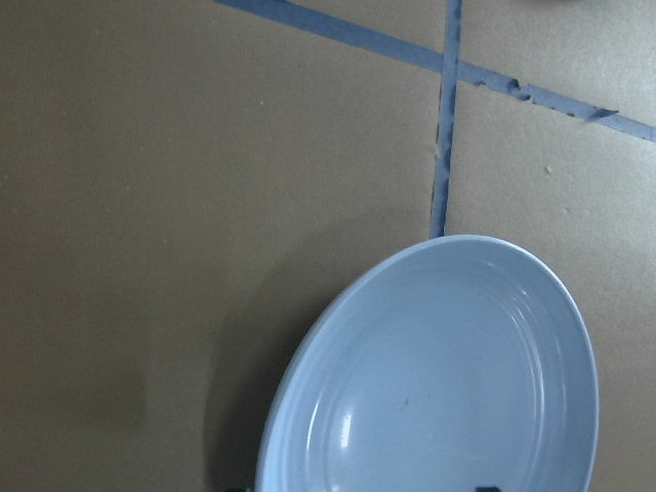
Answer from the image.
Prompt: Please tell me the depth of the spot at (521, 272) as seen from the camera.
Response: 0.239 m

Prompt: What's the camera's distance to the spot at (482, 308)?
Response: 0.247 m

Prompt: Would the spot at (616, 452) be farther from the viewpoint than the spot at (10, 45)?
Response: Yes

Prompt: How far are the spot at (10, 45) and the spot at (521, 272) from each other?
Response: 0.231 m

